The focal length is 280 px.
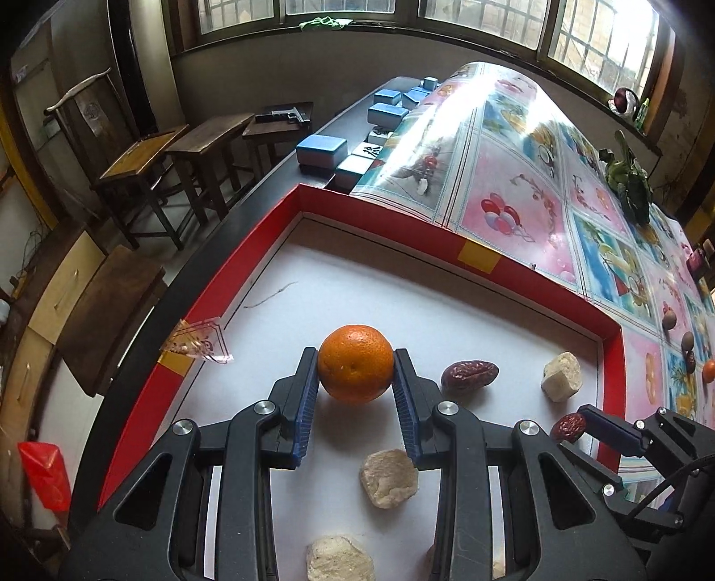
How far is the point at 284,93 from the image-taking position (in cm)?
108.8

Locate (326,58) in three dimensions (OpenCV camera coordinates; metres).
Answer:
(-0.123, -1.055, 0.905)

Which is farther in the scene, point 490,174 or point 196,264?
point 490,174

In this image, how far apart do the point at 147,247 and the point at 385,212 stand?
149.8 centimetres

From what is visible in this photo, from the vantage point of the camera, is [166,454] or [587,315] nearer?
[166,454]

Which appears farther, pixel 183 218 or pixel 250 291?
pixel 183 218

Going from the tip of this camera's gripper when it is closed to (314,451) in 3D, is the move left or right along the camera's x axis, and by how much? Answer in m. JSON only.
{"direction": "left", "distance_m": 0.019}

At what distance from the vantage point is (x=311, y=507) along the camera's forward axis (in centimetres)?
9.9

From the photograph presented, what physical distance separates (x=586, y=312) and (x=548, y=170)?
8.14 inches

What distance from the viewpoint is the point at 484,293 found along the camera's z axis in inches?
6.55

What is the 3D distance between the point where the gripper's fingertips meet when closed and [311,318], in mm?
36

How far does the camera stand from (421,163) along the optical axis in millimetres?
212

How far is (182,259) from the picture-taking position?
1111 mm

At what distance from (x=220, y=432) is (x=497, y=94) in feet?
1.491

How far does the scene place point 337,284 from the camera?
162 millimetres

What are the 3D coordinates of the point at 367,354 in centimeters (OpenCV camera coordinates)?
(0.5, 2.4, 10.5)

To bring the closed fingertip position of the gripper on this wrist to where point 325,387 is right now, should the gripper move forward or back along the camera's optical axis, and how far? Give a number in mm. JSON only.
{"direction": "back", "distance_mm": 19}

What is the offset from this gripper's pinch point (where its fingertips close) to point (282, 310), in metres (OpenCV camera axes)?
(-0.040, -0.024, 0.020)

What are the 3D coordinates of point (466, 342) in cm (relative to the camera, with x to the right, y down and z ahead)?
(6.5, 2.9, 14.8)

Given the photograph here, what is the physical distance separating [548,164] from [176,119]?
5.889 feet

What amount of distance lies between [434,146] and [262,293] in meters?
0.197

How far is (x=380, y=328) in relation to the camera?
149 millimetres

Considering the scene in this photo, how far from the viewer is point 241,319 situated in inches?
5.77

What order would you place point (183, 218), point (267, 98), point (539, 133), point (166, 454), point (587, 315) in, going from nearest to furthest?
point (166, 454) < point (587, 315) < point (539, 133) < point (267, 98) < point (183, 218)

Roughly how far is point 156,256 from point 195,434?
1434 mm

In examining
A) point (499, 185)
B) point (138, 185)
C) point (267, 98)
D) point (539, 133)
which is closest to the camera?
point (499, 185)

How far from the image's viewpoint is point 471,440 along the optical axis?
0.063 meters
